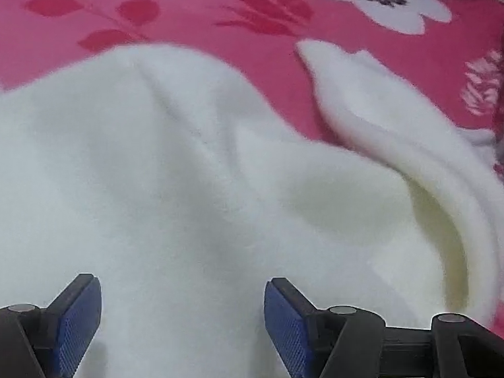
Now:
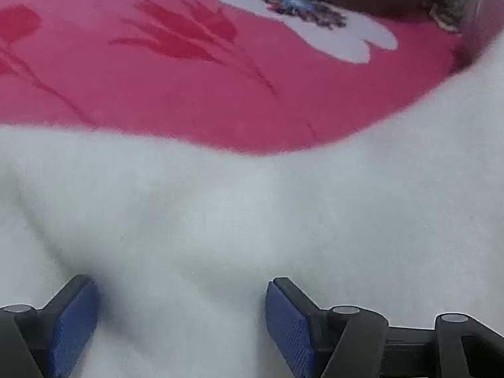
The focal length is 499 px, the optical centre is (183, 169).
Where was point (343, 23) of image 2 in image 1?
[403, 1]
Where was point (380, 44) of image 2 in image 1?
[435, 18]
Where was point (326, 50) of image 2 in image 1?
[387, 25]
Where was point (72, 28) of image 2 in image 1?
[184, 14]
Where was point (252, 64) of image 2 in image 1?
[325, 38]
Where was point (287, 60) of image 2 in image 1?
[354, 34]
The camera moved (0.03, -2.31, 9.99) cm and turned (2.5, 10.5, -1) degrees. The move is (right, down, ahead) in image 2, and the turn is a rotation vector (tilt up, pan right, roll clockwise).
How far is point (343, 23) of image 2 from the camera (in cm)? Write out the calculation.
In image 1: (403, 1)
Lens distortion: too large to triangulate
Depth by eye ~ 49.4 cm
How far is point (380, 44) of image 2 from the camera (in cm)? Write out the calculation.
In image 1: (435, 18)
Lens distortion: too large to triangulate
Depth by eye ~ 48.1 cm
